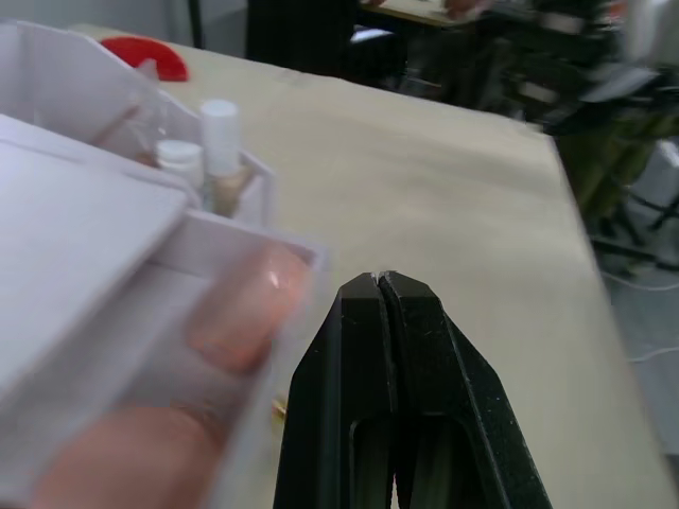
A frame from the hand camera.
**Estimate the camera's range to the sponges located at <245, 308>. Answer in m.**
0.159 m

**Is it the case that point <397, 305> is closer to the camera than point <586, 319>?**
Yes

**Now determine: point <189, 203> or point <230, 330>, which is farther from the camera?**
Point <189, 203>

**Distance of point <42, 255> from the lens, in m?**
0.149 m

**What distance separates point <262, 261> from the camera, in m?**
0.175 m

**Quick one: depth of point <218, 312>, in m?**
0.160 m

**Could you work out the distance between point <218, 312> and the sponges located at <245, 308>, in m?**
0.011 m

